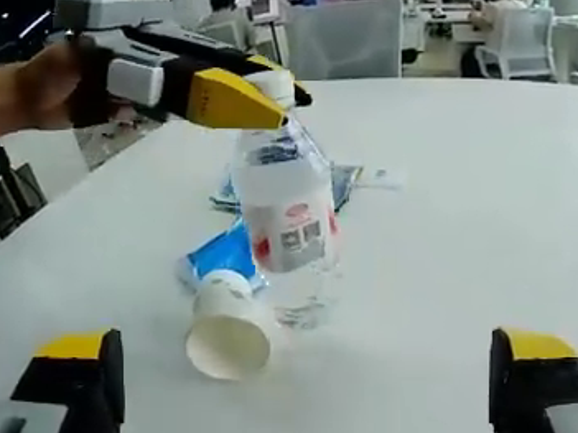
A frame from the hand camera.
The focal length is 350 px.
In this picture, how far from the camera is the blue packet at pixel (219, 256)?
Looks like 0.389 m.
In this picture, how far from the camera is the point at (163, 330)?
Looks like 0.350 m.
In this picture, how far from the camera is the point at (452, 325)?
Looks like 0.287 m.
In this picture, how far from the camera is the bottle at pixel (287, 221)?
Looks like 0.205 m.
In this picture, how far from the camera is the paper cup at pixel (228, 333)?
Looks like 0.264 m.
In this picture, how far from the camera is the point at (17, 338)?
Looks like 0.352 m.
